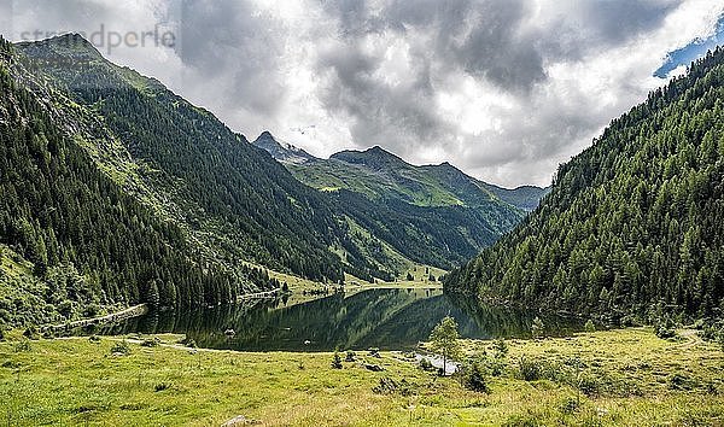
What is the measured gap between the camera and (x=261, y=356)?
74250 mm

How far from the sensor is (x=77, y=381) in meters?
42.5

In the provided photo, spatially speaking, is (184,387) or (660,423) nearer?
(660,423)

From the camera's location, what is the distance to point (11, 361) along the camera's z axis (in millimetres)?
49688

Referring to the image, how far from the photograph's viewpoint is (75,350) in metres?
63.9

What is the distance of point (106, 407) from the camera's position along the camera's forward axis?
34.0 m

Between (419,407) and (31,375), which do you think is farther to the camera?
(31,375)

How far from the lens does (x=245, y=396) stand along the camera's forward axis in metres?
38.9

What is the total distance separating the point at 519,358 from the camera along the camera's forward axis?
7306 centimetres

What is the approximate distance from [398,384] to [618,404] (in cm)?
2211

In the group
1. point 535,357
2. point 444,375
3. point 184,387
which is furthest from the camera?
point 535,357

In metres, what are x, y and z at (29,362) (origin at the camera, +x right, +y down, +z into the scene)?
(-35.52, 15.92, 50.47)

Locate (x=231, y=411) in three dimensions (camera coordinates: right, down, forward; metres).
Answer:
(-9.10, 13.80, 32.84)

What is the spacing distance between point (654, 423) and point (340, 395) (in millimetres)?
24221

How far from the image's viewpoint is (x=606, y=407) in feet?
93.7

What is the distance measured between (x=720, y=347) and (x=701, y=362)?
45.8 ft

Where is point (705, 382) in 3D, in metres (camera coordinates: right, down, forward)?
(37.32, 18.43, 51.34)

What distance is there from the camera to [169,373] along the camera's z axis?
48750 mm

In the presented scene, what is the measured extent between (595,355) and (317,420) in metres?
63.7

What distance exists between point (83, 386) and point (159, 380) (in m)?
6.21

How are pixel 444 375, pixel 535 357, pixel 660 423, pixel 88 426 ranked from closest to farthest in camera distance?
pixel 660 423 → pixel 88 426 → pixel 444 375 → pixel 535 357

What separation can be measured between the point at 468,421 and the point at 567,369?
40.7 meters

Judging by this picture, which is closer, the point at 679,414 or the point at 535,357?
the point at 679,414
